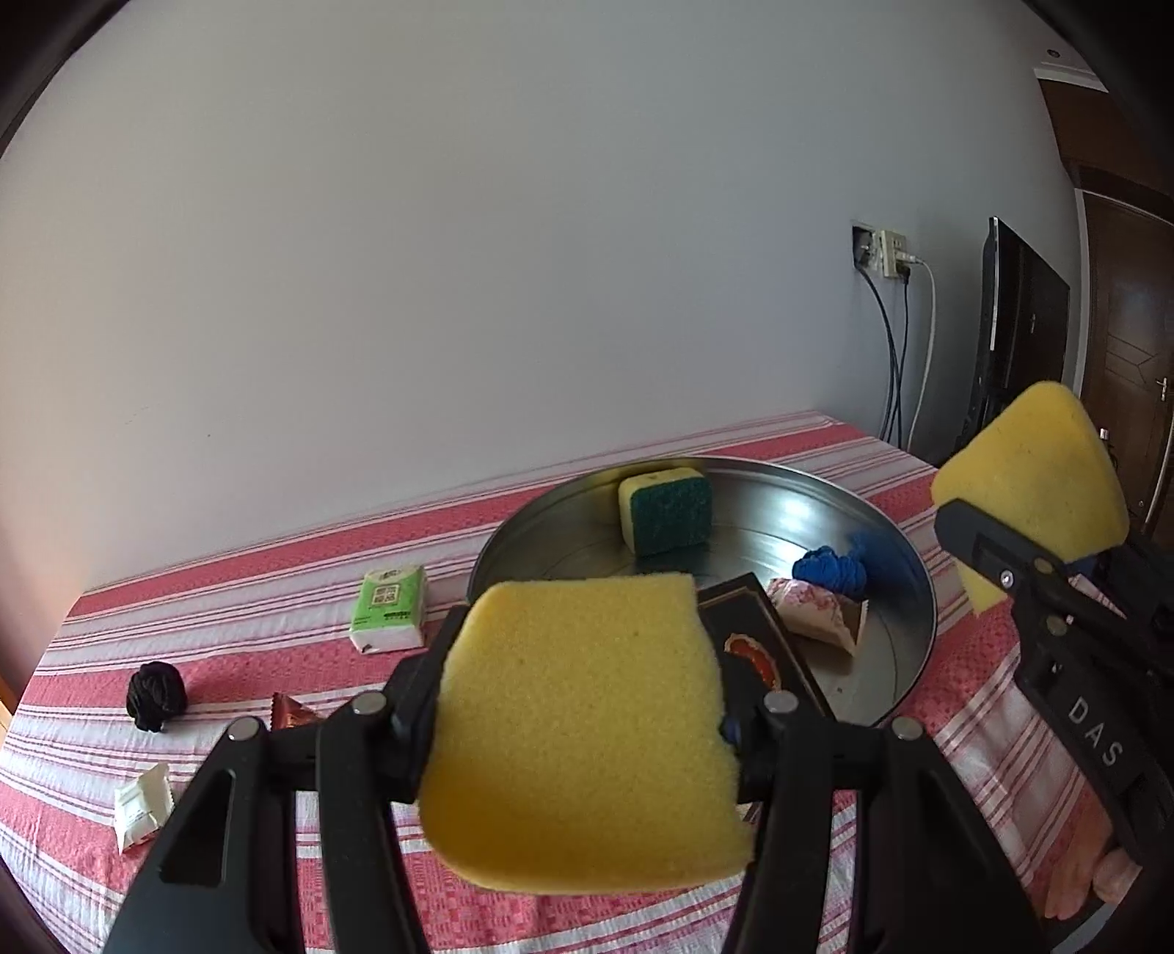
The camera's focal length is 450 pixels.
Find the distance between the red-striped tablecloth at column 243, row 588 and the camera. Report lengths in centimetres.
34.5 centimetres
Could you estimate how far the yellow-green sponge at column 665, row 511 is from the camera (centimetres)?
32.6 centimetres
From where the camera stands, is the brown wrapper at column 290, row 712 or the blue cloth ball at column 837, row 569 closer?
the brown wrapper
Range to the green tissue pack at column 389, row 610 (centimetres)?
27.7 centimetres
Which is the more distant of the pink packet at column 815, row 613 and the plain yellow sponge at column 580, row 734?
the pink packet
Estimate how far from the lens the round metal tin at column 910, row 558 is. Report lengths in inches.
8.8 inches
